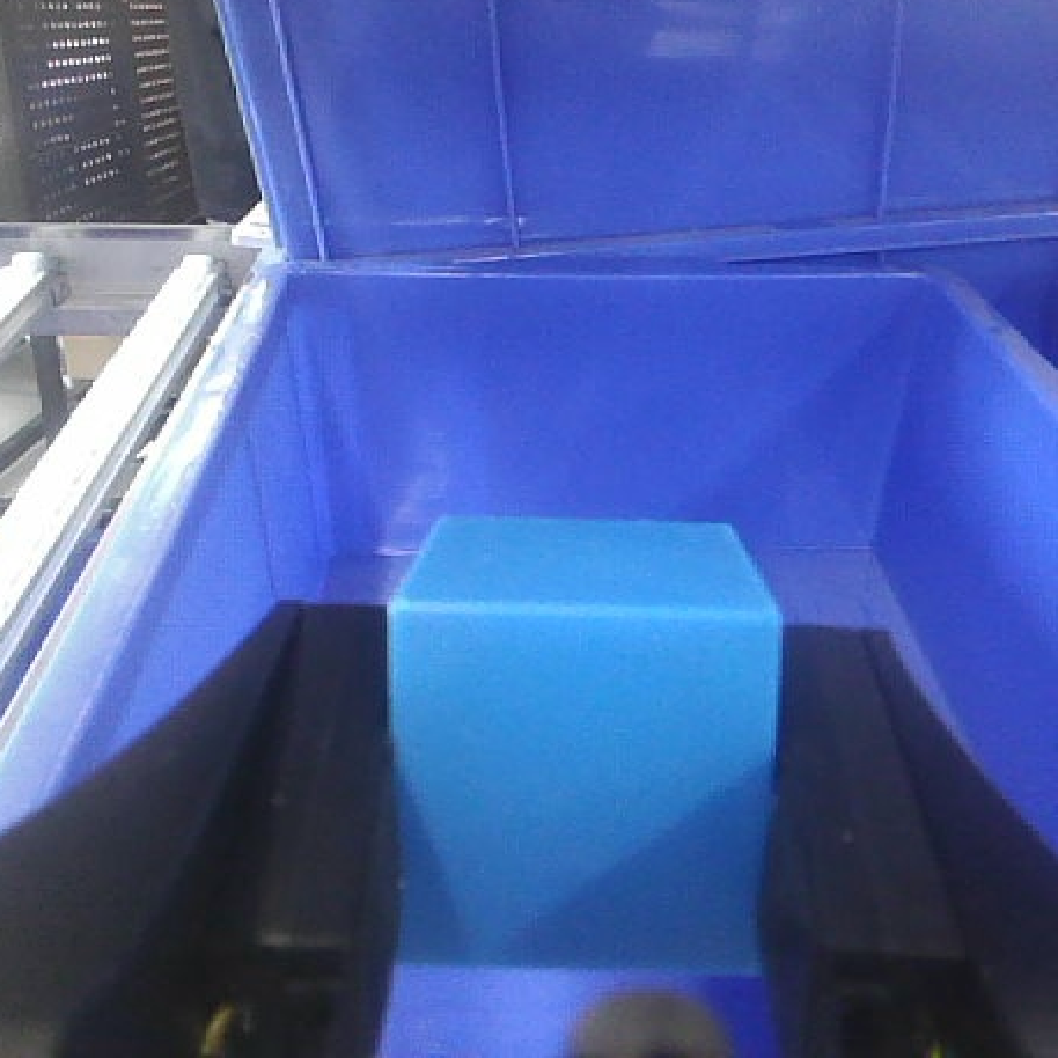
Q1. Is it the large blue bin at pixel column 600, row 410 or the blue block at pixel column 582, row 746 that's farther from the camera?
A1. large blue bin

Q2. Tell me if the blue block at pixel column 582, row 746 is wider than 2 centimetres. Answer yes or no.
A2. yes

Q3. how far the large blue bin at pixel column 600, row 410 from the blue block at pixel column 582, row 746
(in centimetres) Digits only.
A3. 49.3

